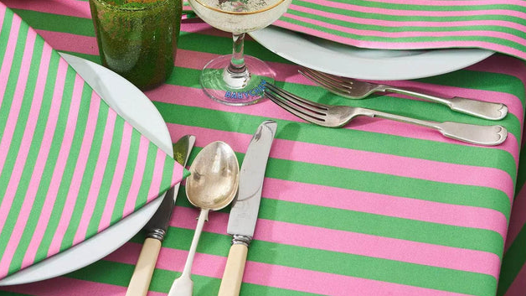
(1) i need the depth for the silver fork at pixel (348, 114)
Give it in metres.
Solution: Roughly 1.30 m from the viewpoint.
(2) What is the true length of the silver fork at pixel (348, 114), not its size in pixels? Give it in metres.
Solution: Approximately 0.19 m.
